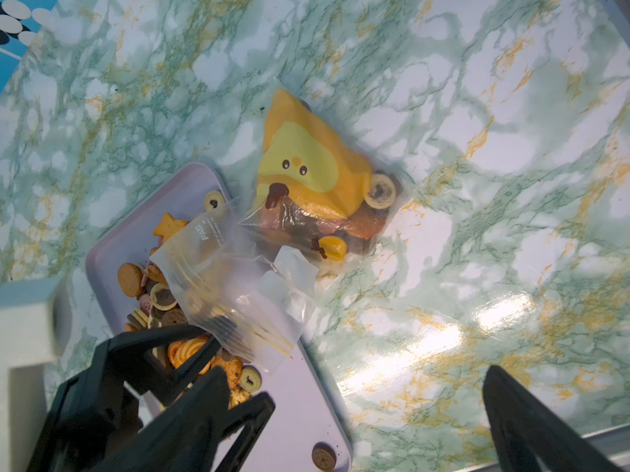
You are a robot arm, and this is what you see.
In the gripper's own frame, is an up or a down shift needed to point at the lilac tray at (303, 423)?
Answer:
down
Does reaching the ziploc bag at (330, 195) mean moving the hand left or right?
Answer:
left
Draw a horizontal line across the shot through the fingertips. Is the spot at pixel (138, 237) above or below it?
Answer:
above
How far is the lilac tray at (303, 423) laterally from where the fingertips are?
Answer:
5.3 cm to the left
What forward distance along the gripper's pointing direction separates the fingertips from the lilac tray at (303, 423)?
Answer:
about 11.5 cm
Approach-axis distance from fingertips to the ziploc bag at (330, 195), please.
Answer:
about 15.0 cm
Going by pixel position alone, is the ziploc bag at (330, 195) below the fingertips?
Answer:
no
